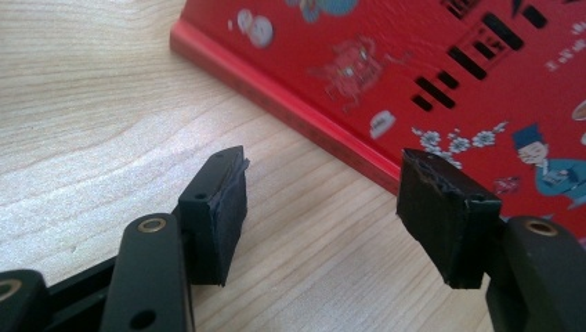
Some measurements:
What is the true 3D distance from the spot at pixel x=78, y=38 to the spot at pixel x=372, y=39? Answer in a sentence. The distance is about 101 mm.
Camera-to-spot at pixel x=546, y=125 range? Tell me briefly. About 101 mm.
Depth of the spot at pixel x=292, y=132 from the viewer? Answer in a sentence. The depth is 129 mm.
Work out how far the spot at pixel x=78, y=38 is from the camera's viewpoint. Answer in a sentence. It's roughly 102 mm from the lens.
